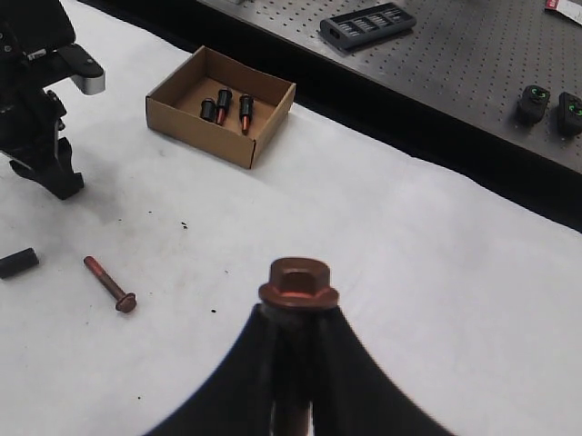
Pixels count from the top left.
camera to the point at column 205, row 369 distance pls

0.406 m, roughly.

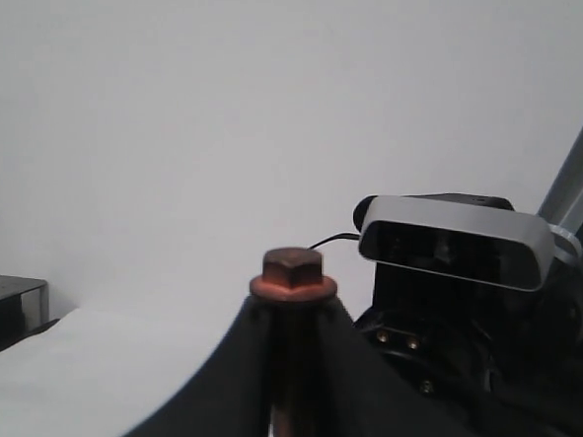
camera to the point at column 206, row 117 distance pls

0.760 m, roughly.

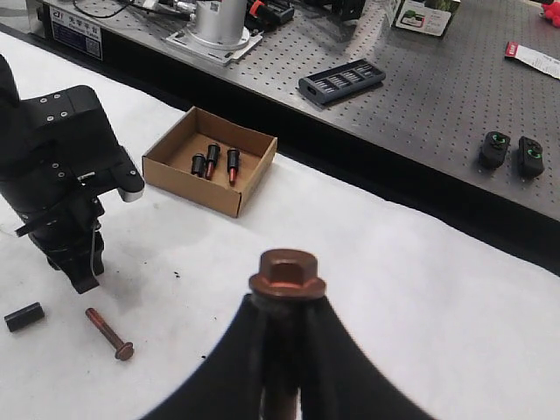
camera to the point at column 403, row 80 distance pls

0.874 m, roughly.

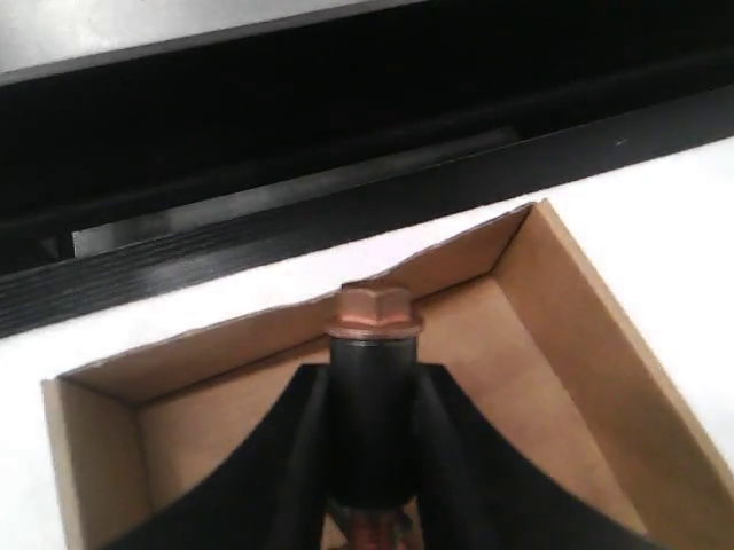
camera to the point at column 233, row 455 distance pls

0.081 m, roughly.

